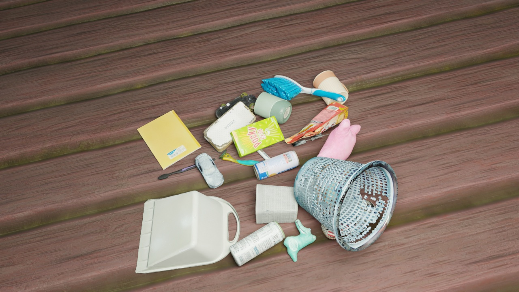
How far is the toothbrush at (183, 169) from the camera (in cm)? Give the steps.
Opposite edges: (157, 178), (215, 159)
Real size across the line of sight ≈ 19.5 cm
Apparent size = √((215 − 157)² + (178 − 159)²) = 61 px
Focal length ≈ 370 px
Depth = focal length × real size ÷ apparent size = 370 × 19.5 ÷ 61 = 118.3 cm
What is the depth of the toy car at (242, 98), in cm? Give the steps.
Opposite edges: (217, 108), (256, 101)
Real size across the line of sight ≈ 13.8 cm
Apparent size = √((256 − 217)² + (108 − 101)²) = 40 px
Depth = focal length × real size ÷ apparent size = 370 × 13.8 ÷ 40 = 127.7 cm
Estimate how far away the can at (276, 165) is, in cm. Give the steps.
Opposite edges: (254, 173), (298, 157)
Real size across the line of sight ≈ 14.0 cm
Apparent size = √((298 − 254)² + (173 − 157)²) = 47 px
Depth = focal length × real size ÷ apparent size = 370 × 14.0 ÷ 47 = 110.2 cm
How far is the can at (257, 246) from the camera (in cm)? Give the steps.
Opposite edges: (233, 257), (281, 228)
Real size across the line of sight ≈ 15.2 cm
Apparent size = √((281 − 233)² + (257 − 228)²) = 56 px
Depth = focal length × real size ÷ apparent size = 370 × 15.2 ÷ 56 = 100.4 cm
